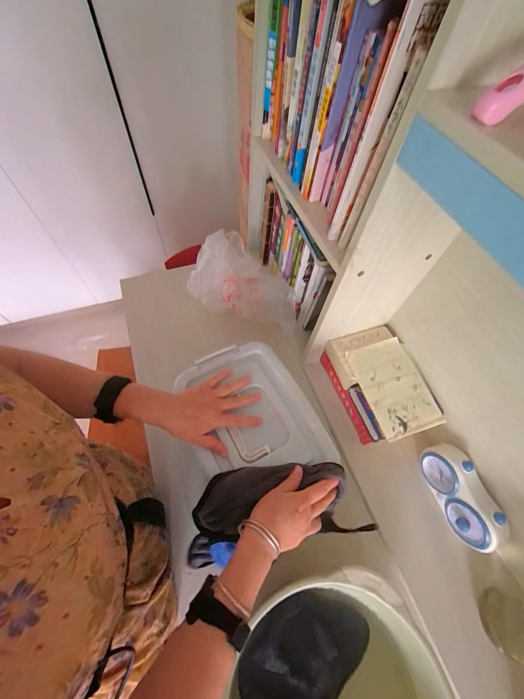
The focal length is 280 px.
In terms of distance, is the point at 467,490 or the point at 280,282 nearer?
the point at 467,490

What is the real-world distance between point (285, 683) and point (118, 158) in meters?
1.56

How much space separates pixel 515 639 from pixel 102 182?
1729 millimetres

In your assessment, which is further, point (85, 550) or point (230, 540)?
point (230, 540)

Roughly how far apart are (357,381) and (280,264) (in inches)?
13.59

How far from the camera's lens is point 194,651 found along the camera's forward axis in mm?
283

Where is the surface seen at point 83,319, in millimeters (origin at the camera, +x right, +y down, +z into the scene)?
(-1007, -168, 1598)

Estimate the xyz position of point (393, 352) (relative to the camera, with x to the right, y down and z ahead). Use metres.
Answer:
(0.279, 0.007, 0.603)

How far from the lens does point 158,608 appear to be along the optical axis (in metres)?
0.41

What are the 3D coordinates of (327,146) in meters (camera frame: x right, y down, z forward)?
(0.101, -0.312, 0.436)

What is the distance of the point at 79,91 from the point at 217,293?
0.95 meters

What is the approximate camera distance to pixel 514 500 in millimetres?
478

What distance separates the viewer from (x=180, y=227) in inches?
52.66

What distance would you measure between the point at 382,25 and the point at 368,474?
0.69 metres

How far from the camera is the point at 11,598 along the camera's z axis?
182 mm

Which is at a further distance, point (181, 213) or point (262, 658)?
point (181, 213)

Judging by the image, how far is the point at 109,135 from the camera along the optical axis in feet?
3.49

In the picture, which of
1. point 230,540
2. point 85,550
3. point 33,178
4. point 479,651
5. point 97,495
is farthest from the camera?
point 33,178

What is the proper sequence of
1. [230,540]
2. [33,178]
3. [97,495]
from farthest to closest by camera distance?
1. [33,178]
2. [230,540]
3. [97,495]

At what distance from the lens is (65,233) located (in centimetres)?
131.9

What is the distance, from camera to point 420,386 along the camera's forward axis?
57.3cm

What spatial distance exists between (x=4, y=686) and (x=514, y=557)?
697 millimetres

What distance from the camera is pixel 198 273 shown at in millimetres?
690
